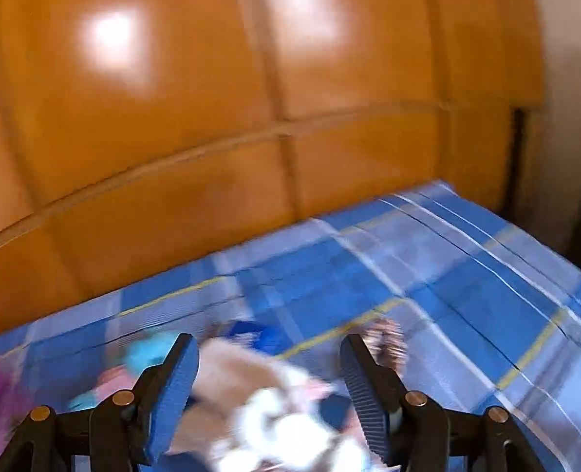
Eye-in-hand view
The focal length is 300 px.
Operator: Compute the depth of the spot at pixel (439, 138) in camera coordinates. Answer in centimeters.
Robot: approximately 59.1 cm
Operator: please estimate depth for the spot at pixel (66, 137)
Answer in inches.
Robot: approximately 11.9 in
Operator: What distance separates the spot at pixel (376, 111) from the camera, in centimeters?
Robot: approximately 49.5 cm
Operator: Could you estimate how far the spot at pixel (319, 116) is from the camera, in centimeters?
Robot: approximately 45.6 cm
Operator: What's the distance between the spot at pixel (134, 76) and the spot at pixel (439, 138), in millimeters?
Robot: approximately 601 mm
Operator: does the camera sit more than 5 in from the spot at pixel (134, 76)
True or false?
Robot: true
